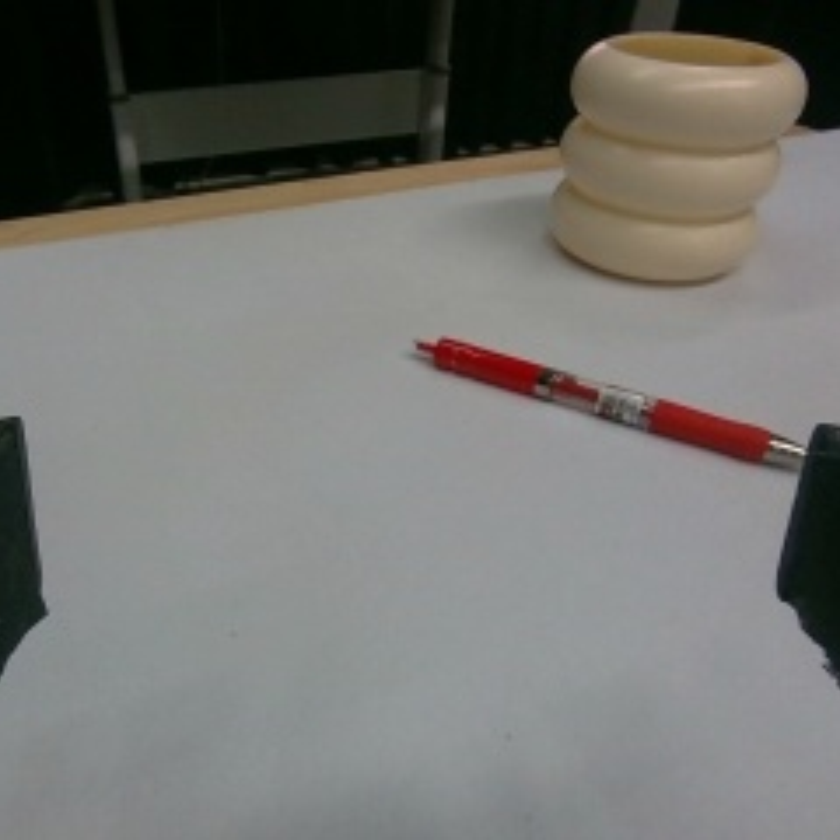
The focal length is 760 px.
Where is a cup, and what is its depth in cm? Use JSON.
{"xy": [687, 99], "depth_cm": 32.4}
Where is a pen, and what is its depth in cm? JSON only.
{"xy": [617, 404], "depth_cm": 27.9}
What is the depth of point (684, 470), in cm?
26.1
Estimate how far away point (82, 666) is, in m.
0.20
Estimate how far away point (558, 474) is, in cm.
25.9
